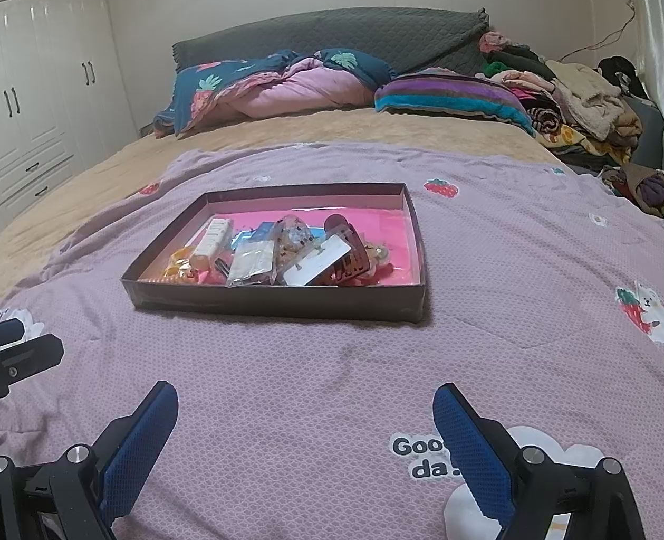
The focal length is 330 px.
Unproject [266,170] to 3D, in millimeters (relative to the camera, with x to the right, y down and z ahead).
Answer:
(-126, -197, 609)

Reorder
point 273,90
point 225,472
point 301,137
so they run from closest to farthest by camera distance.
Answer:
point 225,472 → point 301,137 → point 273,90

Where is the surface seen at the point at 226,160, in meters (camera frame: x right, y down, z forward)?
(-0.237, -0.255, 0.689)

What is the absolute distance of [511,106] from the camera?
3.295 feet

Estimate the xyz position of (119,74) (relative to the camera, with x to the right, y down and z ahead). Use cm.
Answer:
(-184.9, -184.3, 206.4)

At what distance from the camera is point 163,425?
0.09m

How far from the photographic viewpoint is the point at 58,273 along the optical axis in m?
0.40

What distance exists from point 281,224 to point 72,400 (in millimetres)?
281

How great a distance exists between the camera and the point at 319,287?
260 mm

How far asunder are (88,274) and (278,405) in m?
0.37

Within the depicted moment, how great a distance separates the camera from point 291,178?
0.56 meters

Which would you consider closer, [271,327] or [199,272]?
[271,327]

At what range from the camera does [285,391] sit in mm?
222

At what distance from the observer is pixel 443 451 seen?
0.17 m

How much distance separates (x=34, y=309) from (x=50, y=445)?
0.878 feet

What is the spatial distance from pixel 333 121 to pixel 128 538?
1193mm

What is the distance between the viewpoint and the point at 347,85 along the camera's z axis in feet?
4.00

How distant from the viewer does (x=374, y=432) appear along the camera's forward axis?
0.19m

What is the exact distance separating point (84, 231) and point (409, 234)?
546 millimetres

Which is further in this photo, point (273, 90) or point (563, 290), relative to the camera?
point (273, 90)

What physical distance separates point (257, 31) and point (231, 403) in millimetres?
2351

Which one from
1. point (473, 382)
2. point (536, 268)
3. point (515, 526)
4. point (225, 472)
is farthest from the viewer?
point (536, 268)

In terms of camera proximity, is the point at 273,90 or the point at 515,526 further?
the point at 273,90
